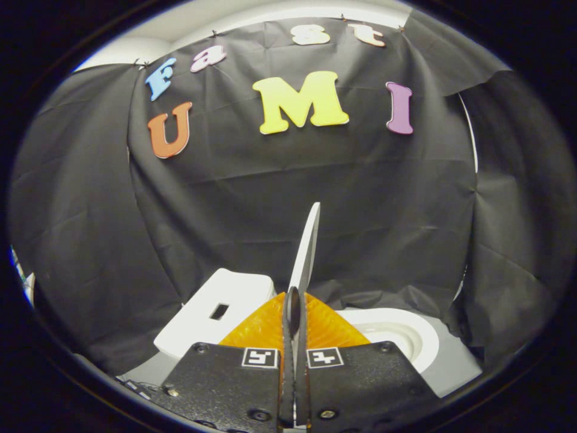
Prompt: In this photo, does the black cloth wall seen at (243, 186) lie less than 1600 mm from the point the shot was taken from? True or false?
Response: true

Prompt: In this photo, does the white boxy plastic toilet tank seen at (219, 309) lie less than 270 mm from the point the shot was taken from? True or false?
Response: false

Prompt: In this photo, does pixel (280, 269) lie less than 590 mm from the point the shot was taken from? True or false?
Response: false

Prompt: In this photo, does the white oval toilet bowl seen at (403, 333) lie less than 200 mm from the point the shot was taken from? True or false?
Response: false

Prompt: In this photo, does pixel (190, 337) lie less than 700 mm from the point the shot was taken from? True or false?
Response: true

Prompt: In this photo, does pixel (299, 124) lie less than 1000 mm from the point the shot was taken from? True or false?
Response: true

